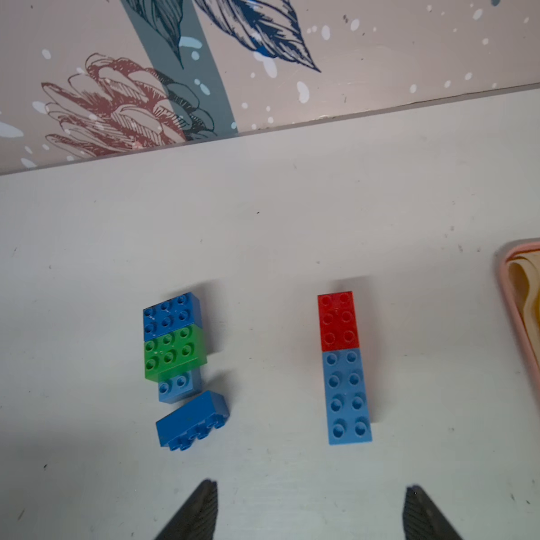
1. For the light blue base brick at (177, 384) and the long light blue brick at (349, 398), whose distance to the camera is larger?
Farther: the light blue base brick
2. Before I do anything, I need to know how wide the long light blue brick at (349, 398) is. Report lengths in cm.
I'd say 3.0 cm.
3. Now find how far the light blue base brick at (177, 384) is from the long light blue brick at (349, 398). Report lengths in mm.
I'd say 152 mm.
